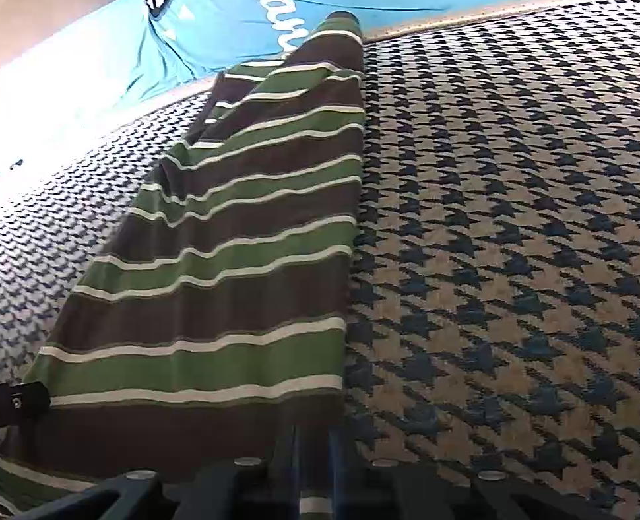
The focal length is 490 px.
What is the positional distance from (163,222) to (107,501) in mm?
285

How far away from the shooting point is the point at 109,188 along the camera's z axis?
18.29 inches

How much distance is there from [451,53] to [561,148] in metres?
0.210

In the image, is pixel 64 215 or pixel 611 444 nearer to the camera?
pixel 611 444

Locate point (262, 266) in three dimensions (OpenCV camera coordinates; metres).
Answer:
(-0.030, 0.003, 0.261)

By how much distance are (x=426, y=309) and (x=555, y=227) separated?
0.080 metres

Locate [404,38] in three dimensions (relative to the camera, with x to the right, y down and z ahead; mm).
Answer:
(95, -253, 513)

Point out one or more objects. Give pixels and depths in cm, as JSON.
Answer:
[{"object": "striped garment", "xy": [235, 255], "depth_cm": 27.7}, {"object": "houndstooth bed cover", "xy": [571, 234], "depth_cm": 21.7}]

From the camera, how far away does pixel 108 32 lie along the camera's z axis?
602 mm

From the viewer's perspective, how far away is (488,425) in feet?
0.556

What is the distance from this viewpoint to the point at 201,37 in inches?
23.31

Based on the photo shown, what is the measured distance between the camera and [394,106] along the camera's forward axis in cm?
38.9

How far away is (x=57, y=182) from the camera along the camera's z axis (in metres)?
0.555

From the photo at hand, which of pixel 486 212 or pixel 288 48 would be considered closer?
pixel 486 212

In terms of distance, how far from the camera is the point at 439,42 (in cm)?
47.6

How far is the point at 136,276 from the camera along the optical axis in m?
0.299

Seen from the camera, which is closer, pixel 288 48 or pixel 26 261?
pixel 26 261

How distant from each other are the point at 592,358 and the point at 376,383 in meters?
0.089
